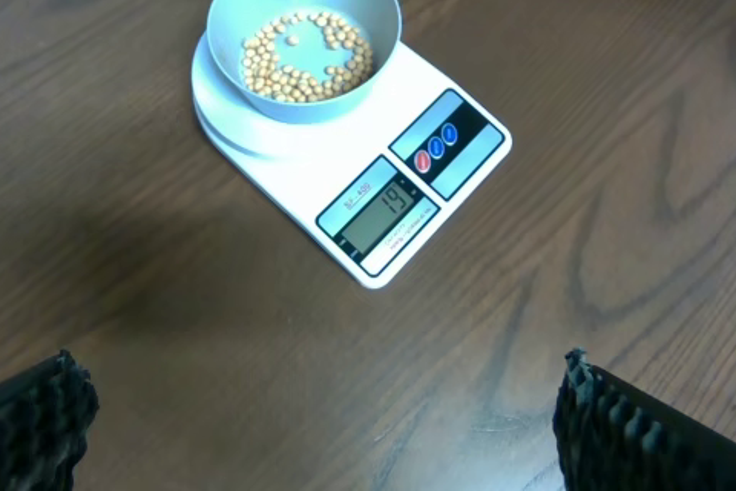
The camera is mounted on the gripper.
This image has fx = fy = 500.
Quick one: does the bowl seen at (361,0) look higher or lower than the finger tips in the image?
higher
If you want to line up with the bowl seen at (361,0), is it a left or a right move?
right
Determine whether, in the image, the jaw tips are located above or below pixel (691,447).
above
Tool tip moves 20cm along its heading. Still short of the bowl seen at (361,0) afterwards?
yes
